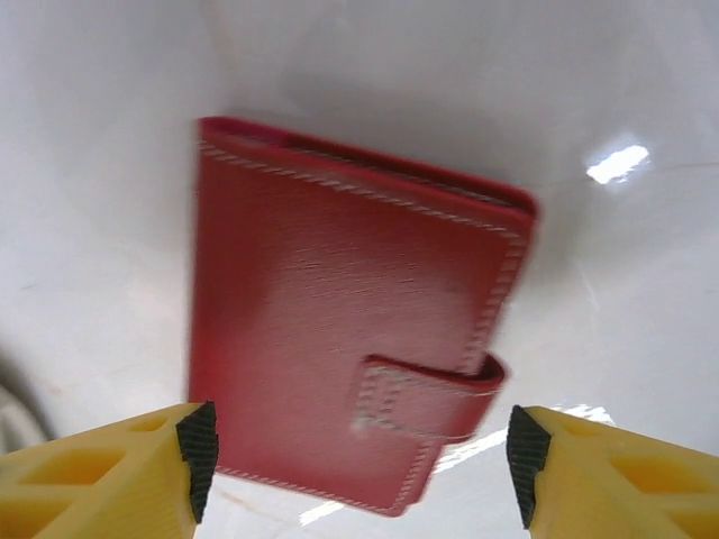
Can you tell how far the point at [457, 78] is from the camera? 3.6 inches.
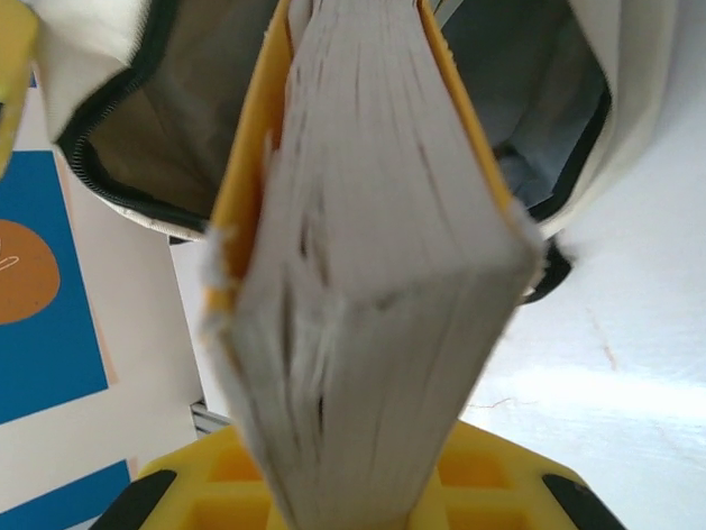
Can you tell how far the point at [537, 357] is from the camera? 11.1 inches.
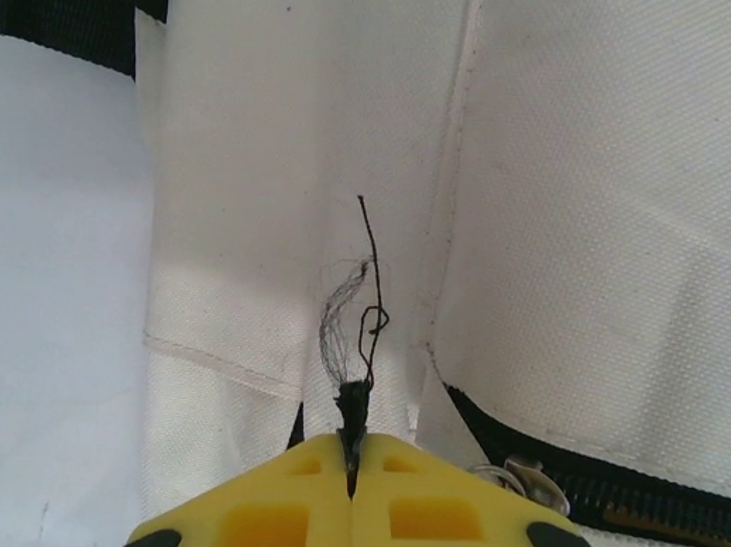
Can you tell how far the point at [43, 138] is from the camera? 7.2 inches.
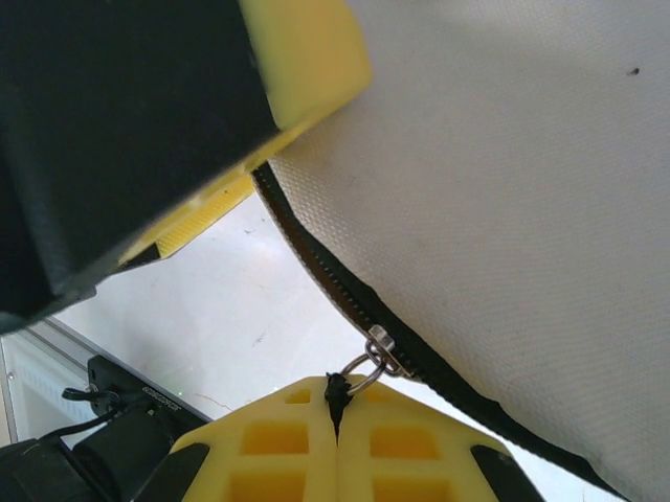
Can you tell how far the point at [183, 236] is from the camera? 4.6 inches.
